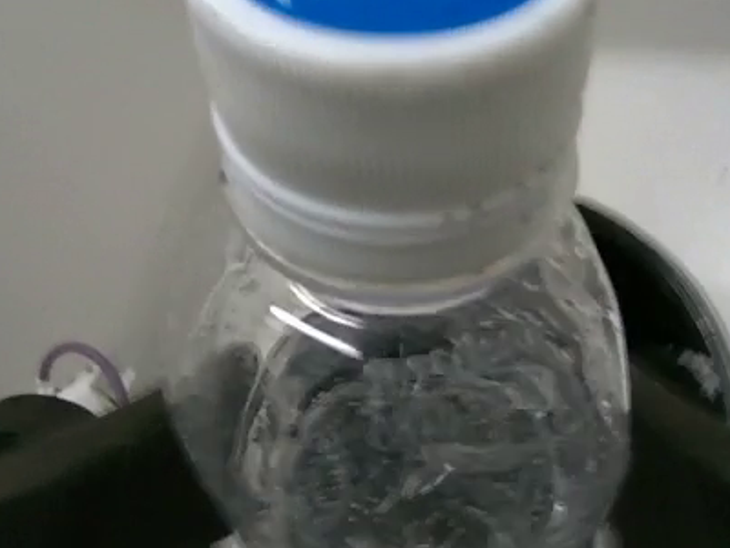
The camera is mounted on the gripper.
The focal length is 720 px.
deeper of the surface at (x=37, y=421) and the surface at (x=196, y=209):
the surface at (x=196, y=209)
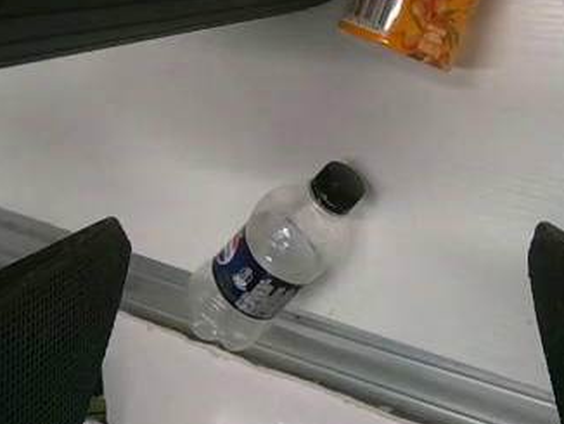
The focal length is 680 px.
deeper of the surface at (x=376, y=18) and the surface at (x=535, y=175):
the surface at (x=535, y=175)
